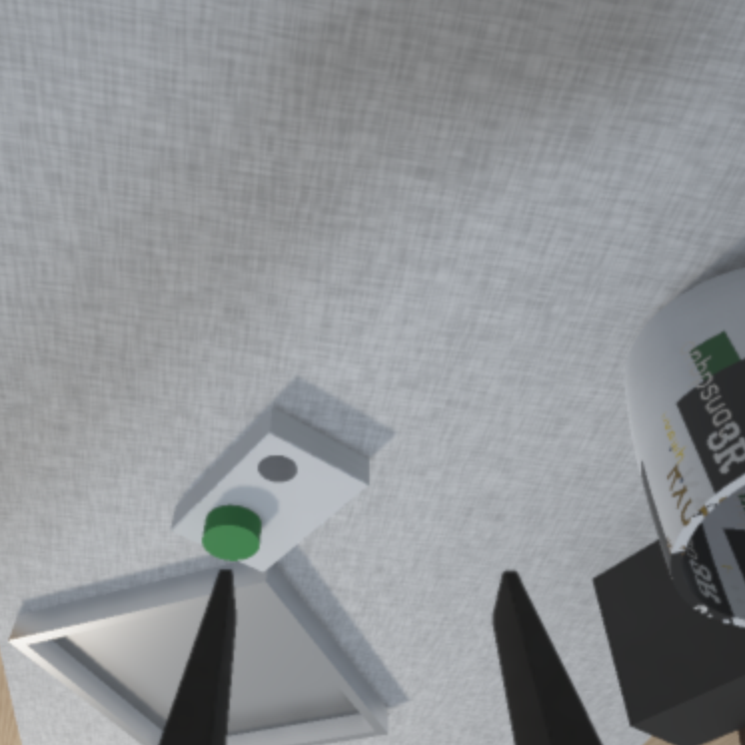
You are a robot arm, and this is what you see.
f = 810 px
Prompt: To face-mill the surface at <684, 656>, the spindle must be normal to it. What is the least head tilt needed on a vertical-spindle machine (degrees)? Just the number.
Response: 90

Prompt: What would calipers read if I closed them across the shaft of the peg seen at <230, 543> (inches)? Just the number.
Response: 1.0

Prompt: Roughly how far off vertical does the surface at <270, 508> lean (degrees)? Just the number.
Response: 89

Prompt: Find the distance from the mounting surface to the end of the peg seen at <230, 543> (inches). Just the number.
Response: 0.4

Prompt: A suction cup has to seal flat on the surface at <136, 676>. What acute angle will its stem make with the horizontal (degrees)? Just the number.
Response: 90

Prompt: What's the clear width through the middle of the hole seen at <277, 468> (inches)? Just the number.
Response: 0.7

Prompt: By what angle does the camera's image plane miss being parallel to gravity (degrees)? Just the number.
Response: 49

